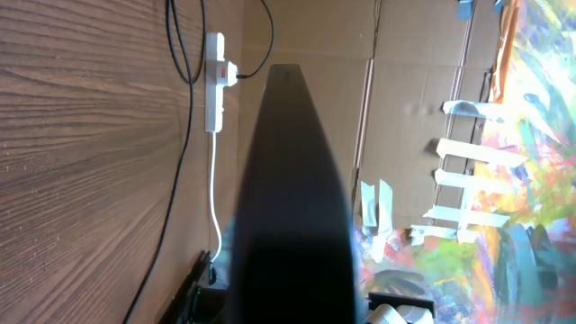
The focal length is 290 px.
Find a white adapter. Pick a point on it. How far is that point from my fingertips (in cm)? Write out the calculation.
Where the fingertips would meet: pixel (285, 266), depth ~ 9.5 cm
White adapter: pixel (220, 67), depth ~ 59.1 cm
Ahead = object depth - fingertip depth = 59.1 - 9.5 = 49.6 cm
Right of the fingertips ~ -13.7 cm
Down from the fingertips ~ -22.6 cm
Total distance = sqrt(ahead**2 + right**2 + down**2) = sqrt(49.6**2 + (-13.7)**2 + (-22.6)**2) = 56.2 cm
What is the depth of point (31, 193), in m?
0.213
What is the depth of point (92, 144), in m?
0.273
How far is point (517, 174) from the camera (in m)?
1.050
